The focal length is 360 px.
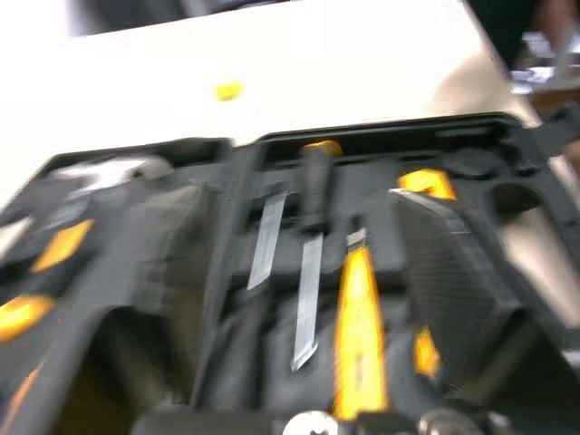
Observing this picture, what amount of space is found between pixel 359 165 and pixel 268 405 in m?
0.161

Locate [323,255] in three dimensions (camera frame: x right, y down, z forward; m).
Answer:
(0.019, 0.021, 0.194)

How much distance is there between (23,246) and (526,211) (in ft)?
1.090

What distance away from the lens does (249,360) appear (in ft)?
0.554

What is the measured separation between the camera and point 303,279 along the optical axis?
0.618 ft

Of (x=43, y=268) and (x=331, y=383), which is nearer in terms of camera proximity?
(x=331, y=383)

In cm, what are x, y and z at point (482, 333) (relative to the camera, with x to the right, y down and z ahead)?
(3.3, 2.0, 6.0)

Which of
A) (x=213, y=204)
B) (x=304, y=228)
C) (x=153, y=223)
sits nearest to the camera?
(x=153, y=223)

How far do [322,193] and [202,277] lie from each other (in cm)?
15.1

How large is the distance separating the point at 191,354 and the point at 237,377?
0.348 ft

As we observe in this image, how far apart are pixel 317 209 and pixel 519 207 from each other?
0.119 meters

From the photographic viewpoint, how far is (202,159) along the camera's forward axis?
287 mm

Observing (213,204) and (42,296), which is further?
(42,296)

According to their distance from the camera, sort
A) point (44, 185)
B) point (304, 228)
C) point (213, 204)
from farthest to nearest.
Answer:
1. point (44, 185)
2. point (304, 228)
3. point (213, 204)

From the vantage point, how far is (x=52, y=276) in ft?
0.724

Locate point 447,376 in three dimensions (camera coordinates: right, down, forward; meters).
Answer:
(0.031, 0.032, 0.070)

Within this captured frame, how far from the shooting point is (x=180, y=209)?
72 millimetres

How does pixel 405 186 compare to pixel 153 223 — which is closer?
pixel 153 223

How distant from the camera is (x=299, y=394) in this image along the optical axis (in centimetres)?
15.3

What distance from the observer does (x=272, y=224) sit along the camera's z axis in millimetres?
220

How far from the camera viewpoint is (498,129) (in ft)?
0.741

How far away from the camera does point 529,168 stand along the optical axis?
20.1 centimetres

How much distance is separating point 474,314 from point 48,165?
1.195ft
